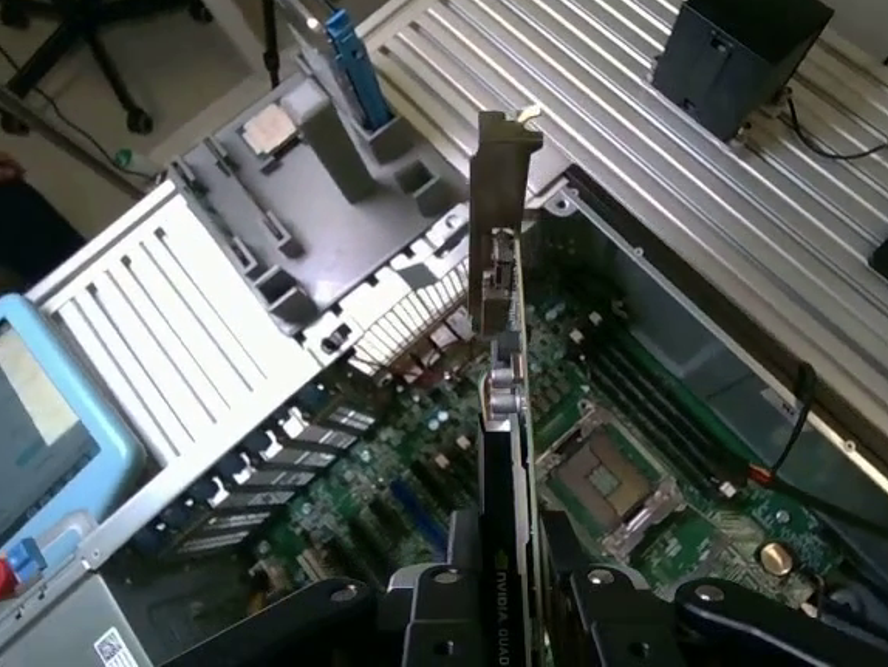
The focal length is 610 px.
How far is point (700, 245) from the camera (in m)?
0.498
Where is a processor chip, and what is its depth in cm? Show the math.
Pixel: (597, 474)
Edges: (576, 451), (633, 510)
Apparent size = sqrt((633 - 576)^2 + (510 - 451)^2) = 82 px
True size: about 5.6 cm
Depth = focal length * true size / apparent size = 610 * 5.6 / 82 = 41.7 cm
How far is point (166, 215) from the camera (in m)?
0.581
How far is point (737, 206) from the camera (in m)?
0.504
